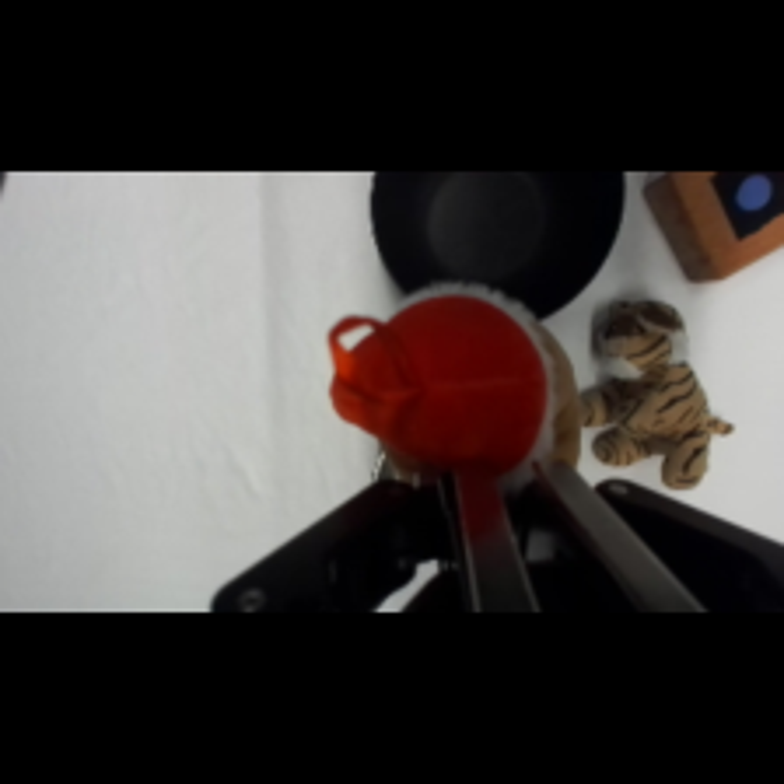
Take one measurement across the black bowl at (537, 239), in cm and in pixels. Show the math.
Actual size ≈ 16.6 cm
Edge pixels: (379, 245), (610, 245)
Size in pixels = 610 - 379 = 231 px
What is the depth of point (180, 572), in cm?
44.6
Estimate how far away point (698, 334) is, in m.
0.36
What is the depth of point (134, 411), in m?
0.42
